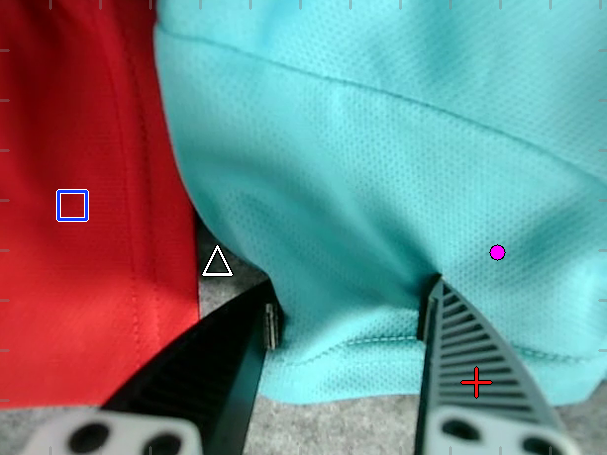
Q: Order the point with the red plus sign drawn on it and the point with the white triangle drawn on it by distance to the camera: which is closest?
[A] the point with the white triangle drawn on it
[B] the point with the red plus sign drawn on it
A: B
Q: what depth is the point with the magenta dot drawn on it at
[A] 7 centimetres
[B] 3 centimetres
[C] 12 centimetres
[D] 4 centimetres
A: C
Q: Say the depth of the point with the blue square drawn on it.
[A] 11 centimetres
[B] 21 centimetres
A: A
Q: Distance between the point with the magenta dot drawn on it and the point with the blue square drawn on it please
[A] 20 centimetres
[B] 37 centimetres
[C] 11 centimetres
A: C
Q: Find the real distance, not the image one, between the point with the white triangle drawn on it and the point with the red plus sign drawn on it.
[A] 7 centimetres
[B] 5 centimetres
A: A
